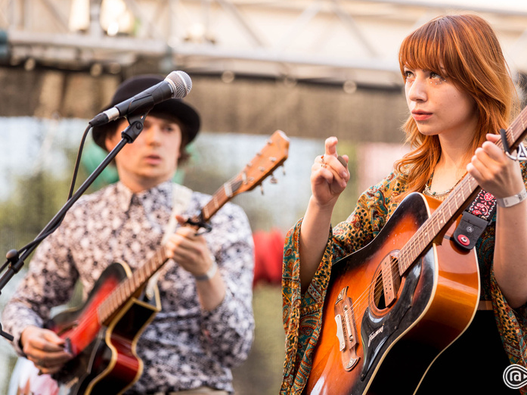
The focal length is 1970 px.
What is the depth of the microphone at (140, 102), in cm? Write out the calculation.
Opposite edges: (92, 127), (190, 78)
True span parallel to the image plane ≈ 24.2 cm
Span in the image = √((190 − 92)² + (127 − 78)²) = 110 px
Depth = focal length × true span ÷ span in the image = 1970 × 24.2 ÷ 110 = 433.4 cm
